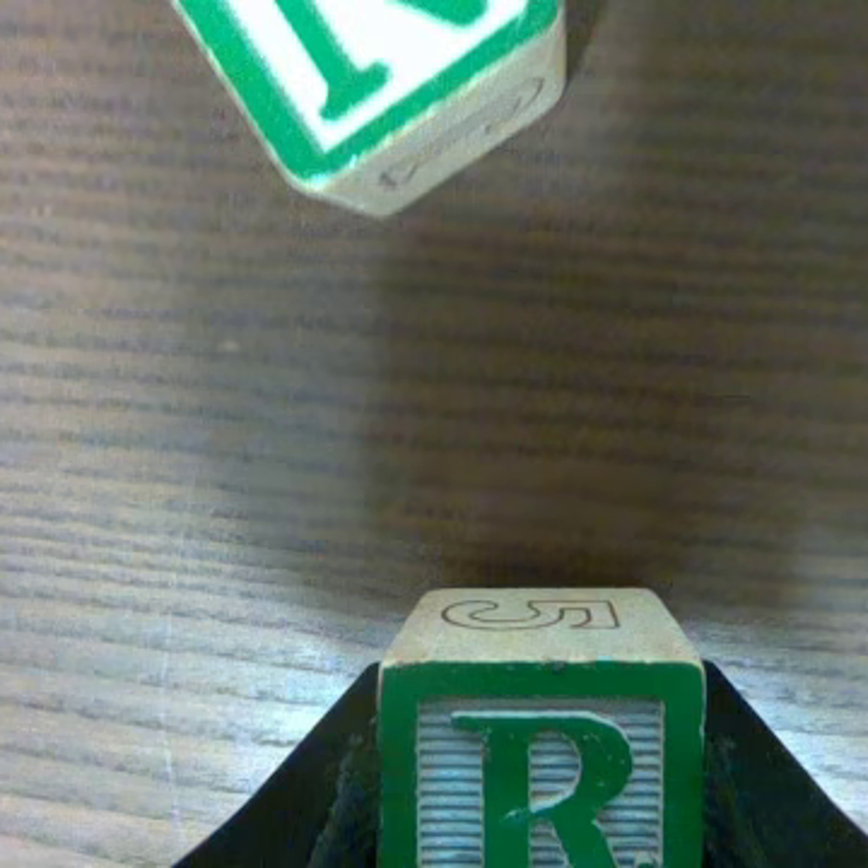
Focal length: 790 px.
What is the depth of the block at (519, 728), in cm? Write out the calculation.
Physical size ≈ 3.1 cm
Endpoints: (379, 728), (702, 728)
Apparent size = 702 - 379 = 323 px
Distance from the camera = focal length * physical size / apparent size = 790 * 3.1 / 323 = 7.6 cm
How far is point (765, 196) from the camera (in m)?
0.098
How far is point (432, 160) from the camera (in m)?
0.085
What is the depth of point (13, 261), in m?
0.104
